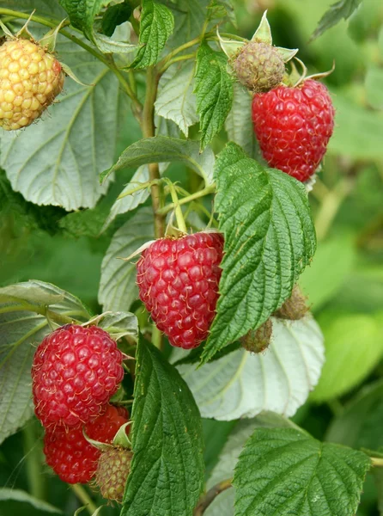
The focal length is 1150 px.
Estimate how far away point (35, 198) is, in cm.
29.7
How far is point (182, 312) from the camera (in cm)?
24.6
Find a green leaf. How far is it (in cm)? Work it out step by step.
Location: (256, 244)
Edge pixels: (244, 334), (264, 168)
Apparent span = √((264 − 244)² + (334 − 168)²) = 167 px
True span ≈ 3.4 cm
Depth = focal length × true span / apparent span = 1150 × 3.4 / 167 = 23.4 cm
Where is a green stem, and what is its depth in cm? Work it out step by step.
Location: (149, 133)
Edge pixels: (148, 68), (158, 236)
Apparent span = √((158 − 148)² + (236 − 68)²) = 168 px
True span ≈ 4.0 cm
Depth = focal length × true span / apparent span = 1150 × 4.0 / 168 = 27.4 cm
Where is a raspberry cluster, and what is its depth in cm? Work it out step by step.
Location: (76, 396)
Edge pixels: (75, 482), (78, 326)
Apparent span = √((78 − 75)² + (482 − 326)²) = 156 px
True span ≈ 3.5 cm
Depth = focal length × true span / apparent span = 1150 × 3.5 / 156 = 25.8 cm
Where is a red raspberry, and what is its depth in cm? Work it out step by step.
Location: (182, 285)
Edge pixels: (178, 347), (185, 236)
Apparent span = √((185 − 178)² + (347 − 236)²) = 111 px
True span ≈ 2.4 cm
Depth = focal length × true span / apparent span = 1150 × 2.4 / 111 = 24.9 cm
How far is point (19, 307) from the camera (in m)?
0.26
